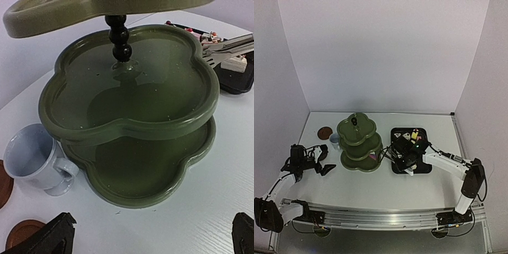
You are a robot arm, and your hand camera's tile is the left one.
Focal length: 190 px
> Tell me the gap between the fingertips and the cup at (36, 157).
about 25.0 centimetres
